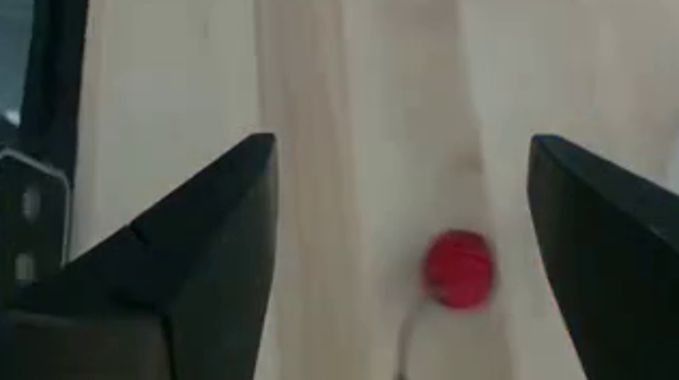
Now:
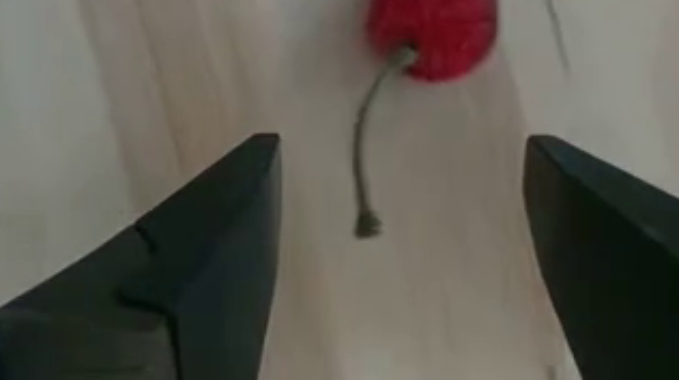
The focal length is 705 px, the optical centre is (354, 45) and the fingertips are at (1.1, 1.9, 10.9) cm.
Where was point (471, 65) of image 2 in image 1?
[477, 301]
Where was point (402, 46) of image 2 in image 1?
[436, 283]
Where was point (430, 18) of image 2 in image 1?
[454, 270]
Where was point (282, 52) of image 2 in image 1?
[370, 273]
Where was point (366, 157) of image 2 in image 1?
[409, 345]
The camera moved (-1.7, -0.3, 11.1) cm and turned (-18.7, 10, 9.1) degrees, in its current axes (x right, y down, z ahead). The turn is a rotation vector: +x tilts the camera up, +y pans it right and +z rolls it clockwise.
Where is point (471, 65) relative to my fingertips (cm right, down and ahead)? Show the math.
Match in image 1: (477, 301)
Lens distortion: small
Without the rotation = (477, 301) rotated by (18.7, -10, -9.1) degrees = (367, 47)
Parallax in x = 367 − 471 = -104 px
Pixels from centre = 367 − 354 = 13 px
Depth = (focal length × move right − pixels from centre × move ahead) ÷ parallax = (705 × (-1.7) − 13 × 11.1) ÷ (-104) = (-1198.5 − 144.3) ÷ (-104) = -1342.8 ÷ (-104) = 12.9 cm
Right of the camera = (x − centre x) × depth ÷ focal length = (471 − 354) × 12.9 ÷ 705 = 2.1 cm
Down from the camera = (y − centre y) × depth ÷ focal length = (65 − 45) × 12.9 ÷ 705 = 0.4 cm
From the fingertips = (right, down, depth) − fingertips = (2.1, 0.4, 12.9) − (1.1, 1.9, 10.9) = (1.0, -1.5, 2.0) cm
If I closed now, would that point be between the fingertips? no
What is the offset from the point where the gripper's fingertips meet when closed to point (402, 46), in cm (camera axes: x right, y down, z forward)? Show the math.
Match in image 1: (436, 283)
Lens distortion: small
Without the rotation = (436, 283) rotated by (18.7, -10, -9.1) degrees = (328, 39)
Parallax in x = 328 − 402 = -74 px
Pixels from centre = 328 − 354 = -26 px
Depth = (focal length × move right − pixels from centre × move ahead) ÷ parallax = (705 × (-1.7) − (-26) × 11.1) ÷ (-74) = (-1198.5 − (-288.6)) ÷ (-74) = -909.9 ÷ (-74) = 12.3 cm
Right of the camera = (x − centre x) × depth ÷ focal length = (402 − 354) × 12.3 ÷ 705 = 0.8 cm
Down from the camera = (y − centre y) × depth ÷ focal length = (46 − 45) × 12.3 ÷ 705 = 0.0 cm
From the fingertips = (right, down, depth) − fingertips = (0.8, 0.0, 12.3) − (1.1, 1.9, 10.9) = (-0.3, -1.9, 1.4) cm
If I closed now, would that point be between the fingertips? no
